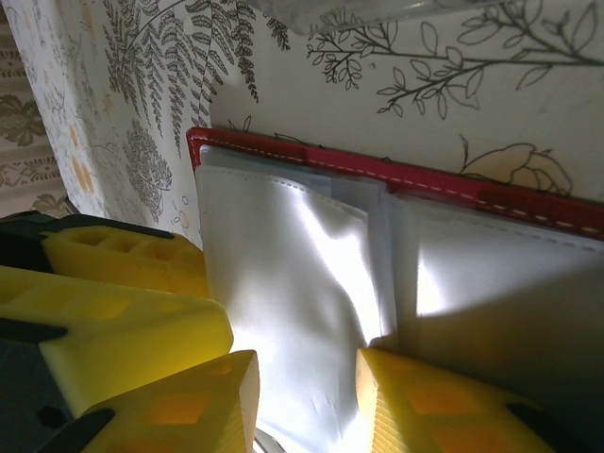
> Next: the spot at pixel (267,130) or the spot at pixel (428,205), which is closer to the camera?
The spot at pixel (428,205).
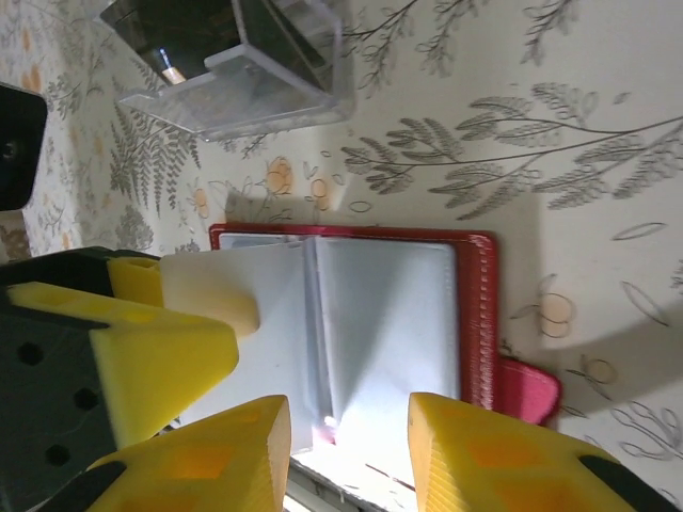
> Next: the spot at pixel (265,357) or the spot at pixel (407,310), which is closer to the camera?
The spot at pixel (407,310).
